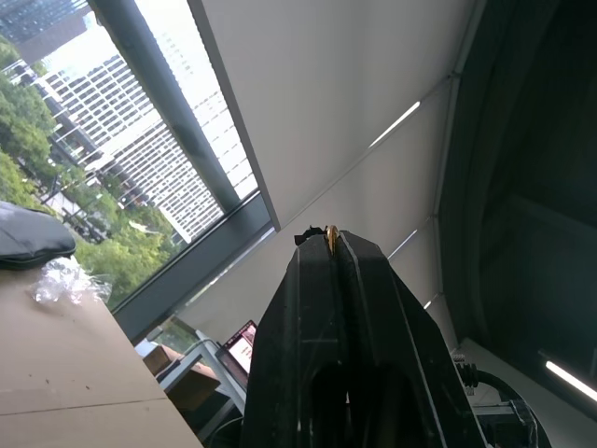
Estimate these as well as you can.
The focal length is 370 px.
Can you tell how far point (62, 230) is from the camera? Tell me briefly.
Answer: Approximately 57.8 centimetres.
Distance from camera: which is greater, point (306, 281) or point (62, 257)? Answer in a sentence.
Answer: That's point (62, 257).
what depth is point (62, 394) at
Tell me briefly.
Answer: Around 36.3 centimetres.
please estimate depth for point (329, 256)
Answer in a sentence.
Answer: The depth is 8.4 centimetres.
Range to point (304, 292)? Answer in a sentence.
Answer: Point (304, 292) sits about 6.9 centimetres away.
